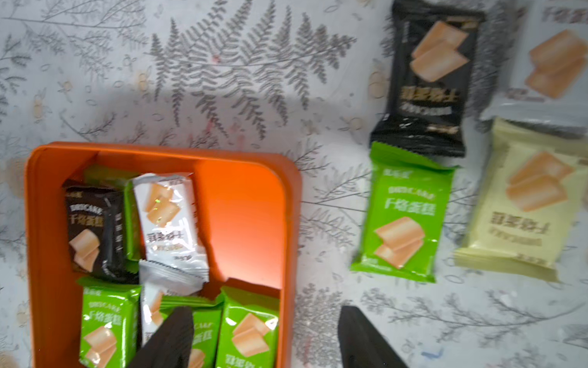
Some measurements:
Input: I'd like the distance from the camera to the surface at 227,198. Report lengths in mm. Tell me briefly.
Output: It's about 200mm away.
Input: please estimate depth for the surface at 402,42
Report lengths in mm. Tell me briefly.
Output: I'd say 161mm.
Input: Measure the straight-line distance from the surface at 383,224 to the surface at 298,153. Report lengths in mm. Tell me briefly.
Output: roughly 72mm
Input: Tell me whether the surface at 383,224 is closer to the camera than the surface at 28,335. Write 1 for yes and 0 for no.
Output: 1
